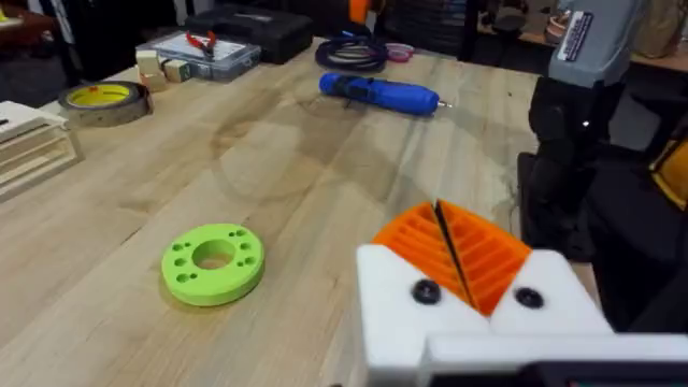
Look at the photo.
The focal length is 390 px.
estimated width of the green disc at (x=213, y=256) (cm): 8.6
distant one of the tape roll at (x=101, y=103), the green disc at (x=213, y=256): tape roll
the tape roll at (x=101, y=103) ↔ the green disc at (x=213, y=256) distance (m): 0.374
